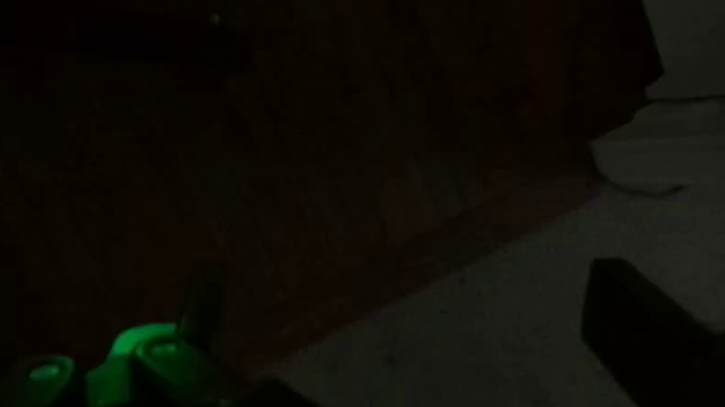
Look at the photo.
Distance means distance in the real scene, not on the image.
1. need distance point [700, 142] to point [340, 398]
698 mm.
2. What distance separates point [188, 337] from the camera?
121 mm.
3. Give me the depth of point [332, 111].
1136 mm.
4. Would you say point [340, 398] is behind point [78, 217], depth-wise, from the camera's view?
Yes.
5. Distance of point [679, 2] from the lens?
1040 mm.
